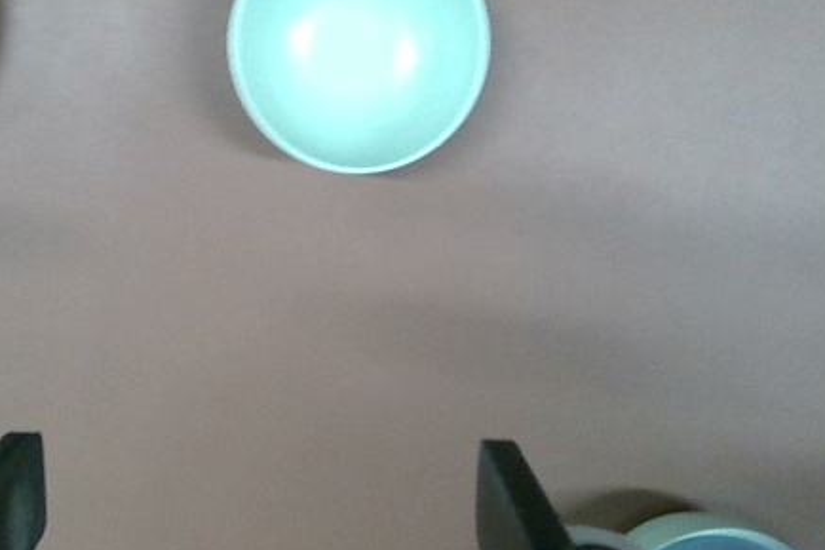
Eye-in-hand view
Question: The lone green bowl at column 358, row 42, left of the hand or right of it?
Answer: The lone green bowl at column 358, row 42? right.

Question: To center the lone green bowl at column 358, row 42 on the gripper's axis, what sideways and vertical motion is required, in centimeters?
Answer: The gripper should go 3.9 centimeters to the right and 13.0 centimeters up.

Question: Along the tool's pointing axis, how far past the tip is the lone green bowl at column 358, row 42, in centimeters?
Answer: 27.7 centimeters along the approach axis.

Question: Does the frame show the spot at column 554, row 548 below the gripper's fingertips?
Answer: Yes.

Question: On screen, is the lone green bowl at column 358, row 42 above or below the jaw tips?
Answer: The lone green bowl at column 358, row 42 appears above the jaw tips in the camera image.

